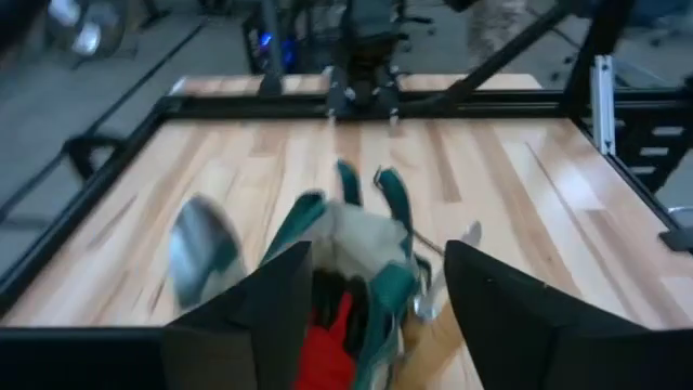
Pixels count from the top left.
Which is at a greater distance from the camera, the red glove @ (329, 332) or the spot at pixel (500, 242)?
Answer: The spot at pixel (500, 242).
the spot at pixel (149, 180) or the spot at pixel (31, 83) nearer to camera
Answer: The spot at pixel (149, 180).
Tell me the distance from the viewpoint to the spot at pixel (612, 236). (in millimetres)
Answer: 431 millimeters.
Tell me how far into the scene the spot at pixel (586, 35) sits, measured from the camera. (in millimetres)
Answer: 556 millimeters.
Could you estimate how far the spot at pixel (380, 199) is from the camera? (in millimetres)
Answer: 493 millimeters.
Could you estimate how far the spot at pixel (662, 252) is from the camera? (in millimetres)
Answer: 411 millimeters.
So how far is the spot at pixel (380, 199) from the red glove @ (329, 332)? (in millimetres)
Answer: 260 millimeters.
